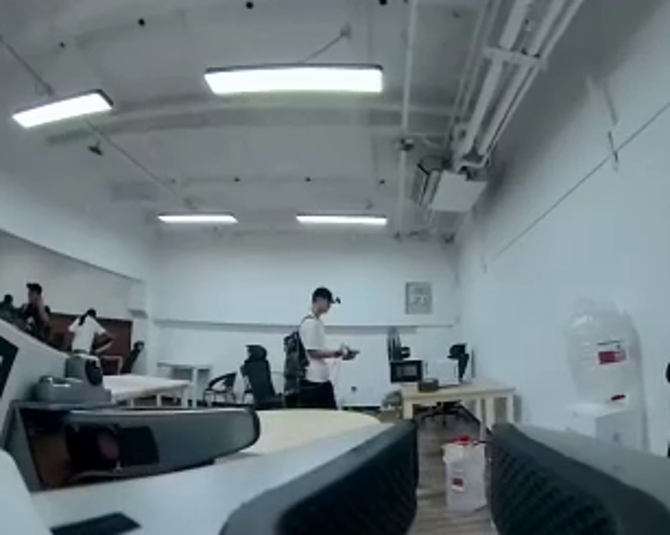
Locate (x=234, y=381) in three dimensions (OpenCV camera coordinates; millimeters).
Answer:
(-1961, 2107, 6313)

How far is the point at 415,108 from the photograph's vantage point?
10.779ft

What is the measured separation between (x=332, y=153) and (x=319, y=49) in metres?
1.67

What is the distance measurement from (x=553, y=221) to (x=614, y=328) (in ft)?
4.03

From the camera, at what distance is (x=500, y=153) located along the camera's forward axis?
3.48m

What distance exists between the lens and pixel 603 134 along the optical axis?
4.715 feet

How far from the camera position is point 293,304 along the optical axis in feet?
20.88

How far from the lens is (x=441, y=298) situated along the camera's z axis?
5859 millimetres

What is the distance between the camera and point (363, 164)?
4702 mm

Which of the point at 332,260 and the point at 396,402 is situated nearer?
the point at 396,402

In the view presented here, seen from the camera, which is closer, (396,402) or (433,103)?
(433,103)

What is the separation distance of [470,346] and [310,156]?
3.80m

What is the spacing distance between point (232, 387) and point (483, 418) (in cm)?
458.5

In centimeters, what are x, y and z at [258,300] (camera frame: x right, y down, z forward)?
(-145.9, 61.4, 649.6)

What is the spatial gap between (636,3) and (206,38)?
11.795 ft

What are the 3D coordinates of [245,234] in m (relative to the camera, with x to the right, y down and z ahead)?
(-1.777, -0.634, 6.745)

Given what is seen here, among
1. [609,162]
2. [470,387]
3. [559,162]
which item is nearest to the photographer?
[609,162]

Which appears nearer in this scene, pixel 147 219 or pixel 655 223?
pixel 655 223

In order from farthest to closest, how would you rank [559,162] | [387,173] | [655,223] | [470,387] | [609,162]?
[387,173] → [470,387] → [559,162] → [609,162] → [655,223]

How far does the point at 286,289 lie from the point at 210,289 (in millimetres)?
1562

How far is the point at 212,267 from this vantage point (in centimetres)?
675.4

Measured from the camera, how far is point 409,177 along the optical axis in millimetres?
4720

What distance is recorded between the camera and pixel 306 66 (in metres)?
2.17
